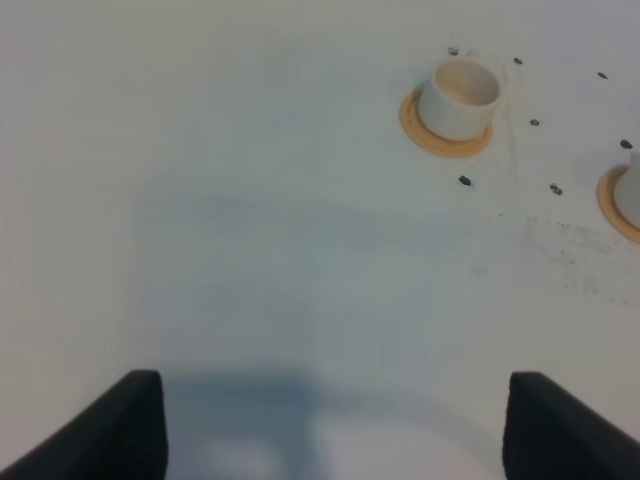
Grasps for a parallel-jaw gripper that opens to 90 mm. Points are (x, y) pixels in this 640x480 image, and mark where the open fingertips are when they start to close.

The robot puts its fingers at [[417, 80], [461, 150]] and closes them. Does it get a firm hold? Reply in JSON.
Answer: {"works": true}

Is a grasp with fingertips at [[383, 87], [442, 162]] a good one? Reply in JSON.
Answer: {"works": false, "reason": "slips"}

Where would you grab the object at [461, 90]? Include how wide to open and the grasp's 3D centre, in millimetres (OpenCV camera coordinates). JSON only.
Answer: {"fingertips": [[417, 82], [494, 142]], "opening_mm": 83, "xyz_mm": [110, -86, 400]}

